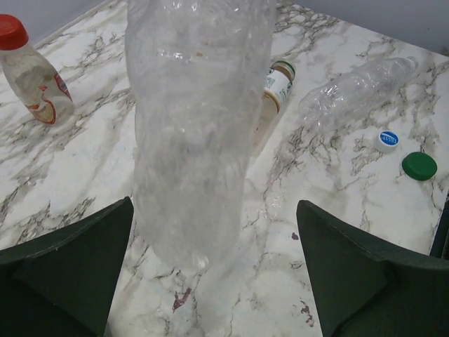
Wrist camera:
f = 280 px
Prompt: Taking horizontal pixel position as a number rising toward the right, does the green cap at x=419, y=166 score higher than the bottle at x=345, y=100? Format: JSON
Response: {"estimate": "yes"}

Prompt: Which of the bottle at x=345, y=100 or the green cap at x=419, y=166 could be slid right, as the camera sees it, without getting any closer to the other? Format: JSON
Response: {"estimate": "the green cap"}

